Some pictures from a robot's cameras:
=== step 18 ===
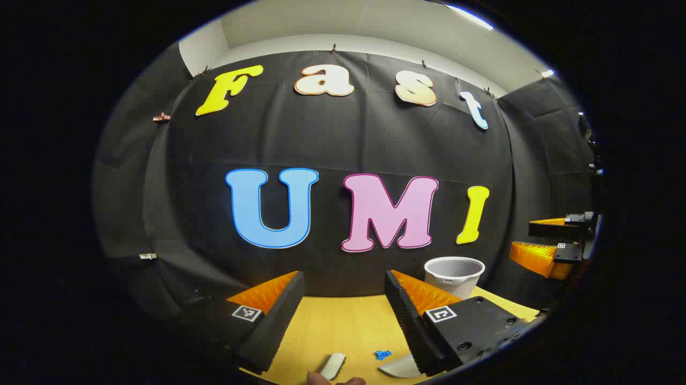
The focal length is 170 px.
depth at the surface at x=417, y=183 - 529mm.
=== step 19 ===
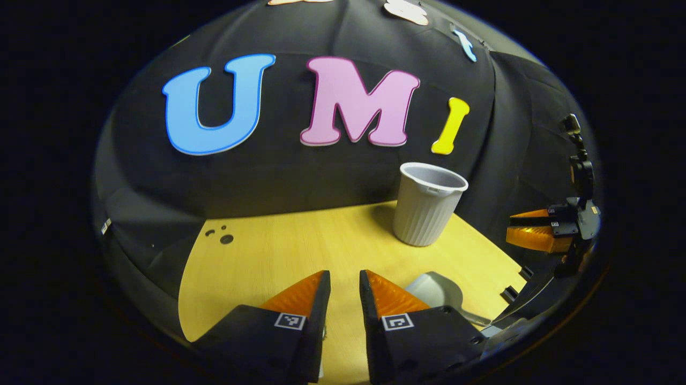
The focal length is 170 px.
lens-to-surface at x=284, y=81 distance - 263mm.
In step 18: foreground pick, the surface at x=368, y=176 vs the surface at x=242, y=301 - The surface at x=242, y=301.
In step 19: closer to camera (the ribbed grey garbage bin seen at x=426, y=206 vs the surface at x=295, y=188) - The ribbed grey garbage bin seen at x=426, y=206.
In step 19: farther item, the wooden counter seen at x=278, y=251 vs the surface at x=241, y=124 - The wooden counter seen at x=278, y=251.
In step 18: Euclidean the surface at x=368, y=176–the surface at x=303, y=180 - 193mm.
